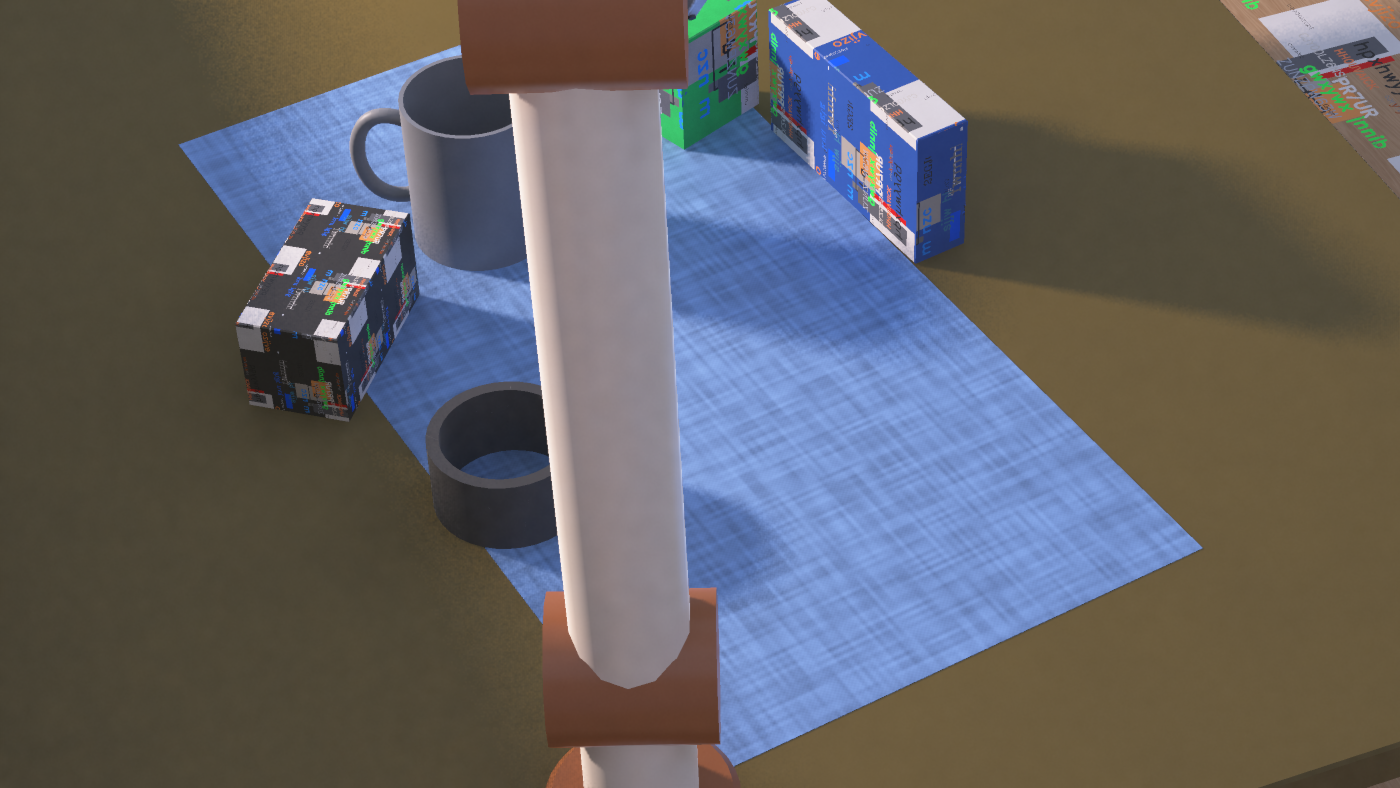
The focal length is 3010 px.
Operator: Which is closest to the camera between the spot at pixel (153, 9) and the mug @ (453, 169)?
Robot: The mug @ (453, 169).
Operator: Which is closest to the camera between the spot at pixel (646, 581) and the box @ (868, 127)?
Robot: The spot at pixel (646, 581).
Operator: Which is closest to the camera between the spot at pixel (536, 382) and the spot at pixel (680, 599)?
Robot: The spot at pixel (680, 599).
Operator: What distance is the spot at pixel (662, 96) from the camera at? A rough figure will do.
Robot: 2.0 meters.
